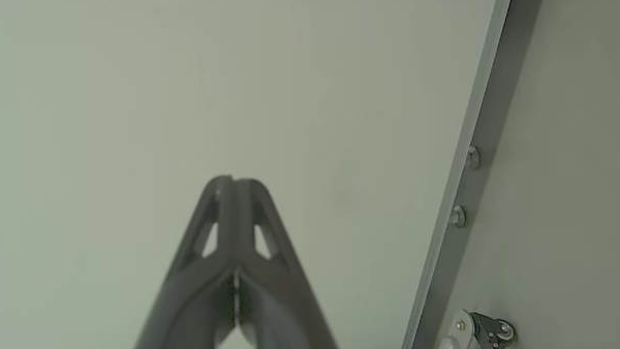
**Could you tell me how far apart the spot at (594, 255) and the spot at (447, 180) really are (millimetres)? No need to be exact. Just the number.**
218

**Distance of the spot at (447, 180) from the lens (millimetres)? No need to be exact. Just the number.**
819

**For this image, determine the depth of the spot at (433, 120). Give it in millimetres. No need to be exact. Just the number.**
757

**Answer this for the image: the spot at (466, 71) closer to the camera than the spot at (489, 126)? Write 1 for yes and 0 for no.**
1

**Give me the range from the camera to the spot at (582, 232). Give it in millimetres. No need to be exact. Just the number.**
680

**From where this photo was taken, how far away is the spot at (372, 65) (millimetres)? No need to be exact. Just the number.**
690

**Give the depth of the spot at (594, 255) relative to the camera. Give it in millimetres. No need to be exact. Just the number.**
664

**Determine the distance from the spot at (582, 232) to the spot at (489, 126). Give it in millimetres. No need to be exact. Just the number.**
228

